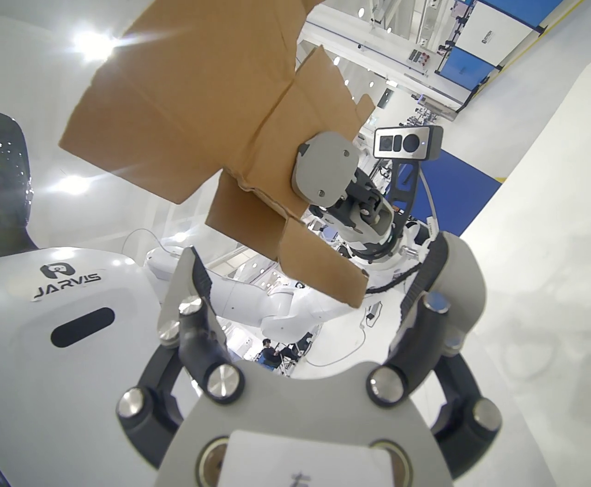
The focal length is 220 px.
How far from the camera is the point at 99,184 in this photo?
3.274 m

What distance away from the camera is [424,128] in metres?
0.221

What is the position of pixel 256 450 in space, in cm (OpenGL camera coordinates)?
(-1.0, -4.6, -4.5)

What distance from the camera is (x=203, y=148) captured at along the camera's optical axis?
11.4 cm

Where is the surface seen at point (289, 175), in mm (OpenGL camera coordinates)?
(-9, 44, -161)

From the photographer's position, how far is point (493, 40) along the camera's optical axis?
3524 millimetres

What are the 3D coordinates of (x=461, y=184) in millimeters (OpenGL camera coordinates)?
(857, 278, -1193)

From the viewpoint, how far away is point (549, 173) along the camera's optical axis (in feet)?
1.317

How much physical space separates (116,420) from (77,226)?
15.031 feet

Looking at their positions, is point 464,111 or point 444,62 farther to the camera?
point 464,111

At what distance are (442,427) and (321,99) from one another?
18.6cm

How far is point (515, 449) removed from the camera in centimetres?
20.0

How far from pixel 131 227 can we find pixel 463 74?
734.5 centimetres

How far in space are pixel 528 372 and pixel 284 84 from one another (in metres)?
0.383

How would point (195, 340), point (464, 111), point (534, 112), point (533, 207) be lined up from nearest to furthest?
point (195, 340), point (533, 207), point (534, 112), point (464, 111)

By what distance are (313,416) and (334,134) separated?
16.6cm

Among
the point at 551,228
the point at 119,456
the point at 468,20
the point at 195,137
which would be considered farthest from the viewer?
the point at 468,20

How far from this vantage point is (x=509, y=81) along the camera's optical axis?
11.109 ft

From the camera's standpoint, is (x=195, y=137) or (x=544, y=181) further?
(x=544, y=181)

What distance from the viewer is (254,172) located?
0.460 ft

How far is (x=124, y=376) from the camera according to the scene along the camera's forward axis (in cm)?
24.8

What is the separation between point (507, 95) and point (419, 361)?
473.8 centimetres

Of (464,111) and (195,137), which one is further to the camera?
(464,111)
